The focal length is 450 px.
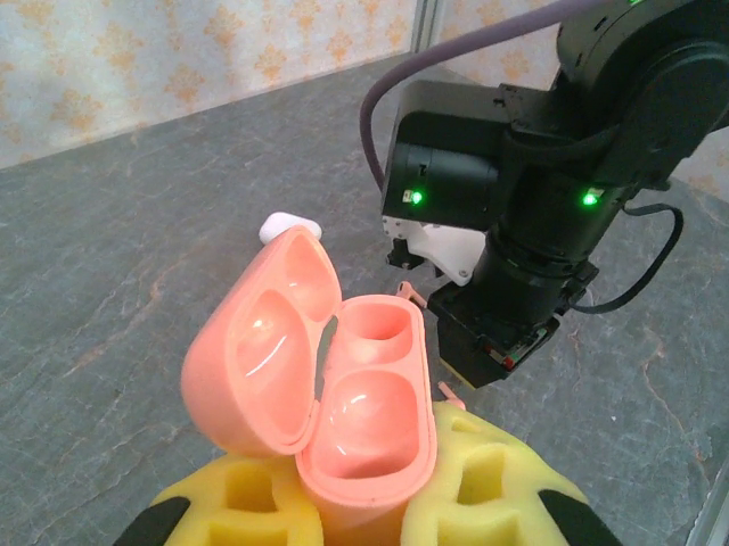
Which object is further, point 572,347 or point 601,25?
point 572,347

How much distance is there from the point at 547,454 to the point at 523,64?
0.68m

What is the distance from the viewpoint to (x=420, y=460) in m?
0.07

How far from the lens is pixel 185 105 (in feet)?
2.08

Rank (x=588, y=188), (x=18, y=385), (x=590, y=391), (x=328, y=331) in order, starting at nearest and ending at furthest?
(x=328, y=331) < (x=588, y=188) < (x=18, y=385) < (x=590, y=391)

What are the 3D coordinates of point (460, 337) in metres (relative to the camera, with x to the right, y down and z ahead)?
(0.064, 0.040, 0.281)

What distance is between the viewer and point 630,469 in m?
0.33

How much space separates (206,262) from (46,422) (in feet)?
0.61

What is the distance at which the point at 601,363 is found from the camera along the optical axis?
0.40 m

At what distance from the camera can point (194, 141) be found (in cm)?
58.3

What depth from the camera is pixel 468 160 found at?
216 millimetres

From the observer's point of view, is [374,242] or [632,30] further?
[374,242]

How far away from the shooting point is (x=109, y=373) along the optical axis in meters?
0.35

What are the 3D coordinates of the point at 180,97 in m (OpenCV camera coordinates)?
(-0.250, -0.248, 0.623)

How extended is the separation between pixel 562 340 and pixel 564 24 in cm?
28.5

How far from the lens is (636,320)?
0.44m

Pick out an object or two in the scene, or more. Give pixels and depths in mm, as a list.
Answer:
- open coral charging case [342, 386]: 79 mm

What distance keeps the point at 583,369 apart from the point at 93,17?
2.077 feet
